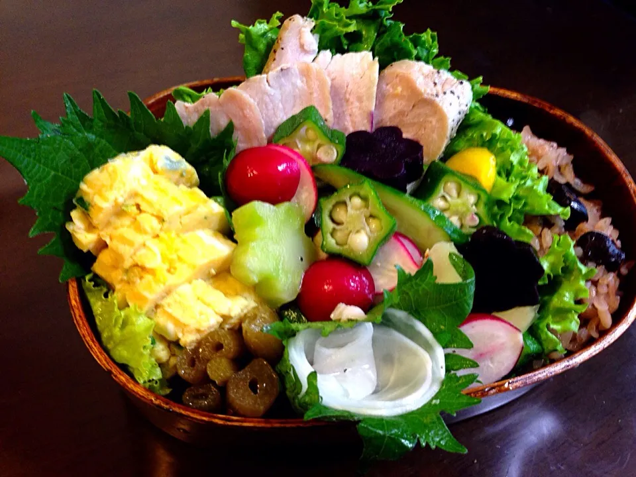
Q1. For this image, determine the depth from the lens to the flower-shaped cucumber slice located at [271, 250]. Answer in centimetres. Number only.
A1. 22.2

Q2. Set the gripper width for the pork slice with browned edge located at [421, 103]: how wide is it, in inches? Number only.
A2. 1.3

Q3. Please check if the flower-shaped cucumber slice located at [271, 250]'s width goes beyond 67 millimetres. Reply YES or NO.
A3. NO

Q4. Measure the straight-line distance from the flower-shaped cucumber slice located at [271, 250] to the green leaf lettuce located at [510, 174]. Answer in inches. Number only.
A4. 3.8

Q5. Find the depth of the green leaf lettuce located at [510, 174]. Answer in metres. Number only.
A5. 0.265

